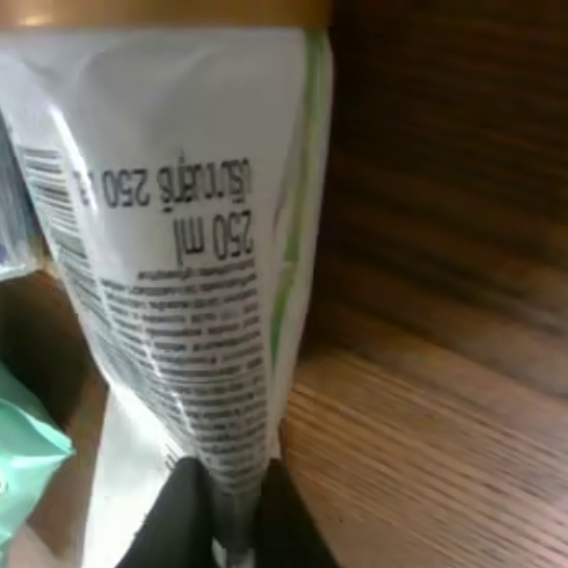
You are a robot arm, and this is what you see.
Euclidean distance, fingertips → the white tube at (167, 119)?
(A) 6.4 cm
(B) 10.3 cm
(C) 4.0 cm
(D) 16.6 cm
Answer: A
